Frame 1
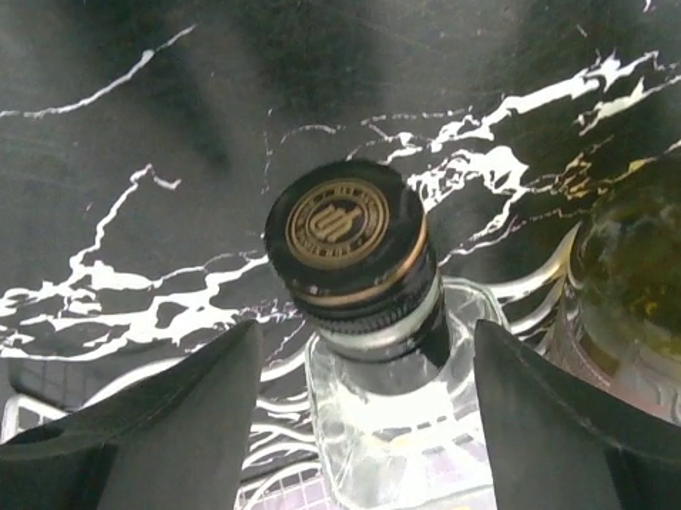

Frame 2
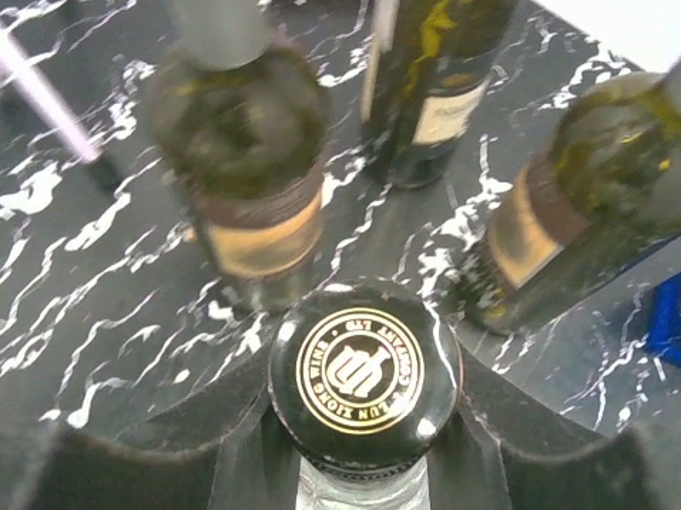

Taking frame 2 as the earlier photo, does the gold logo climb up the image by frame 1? Yes
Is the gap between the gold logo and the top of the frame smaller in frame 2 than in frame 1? No
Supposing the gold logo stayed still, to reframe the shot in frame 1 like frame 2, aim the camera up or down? Up
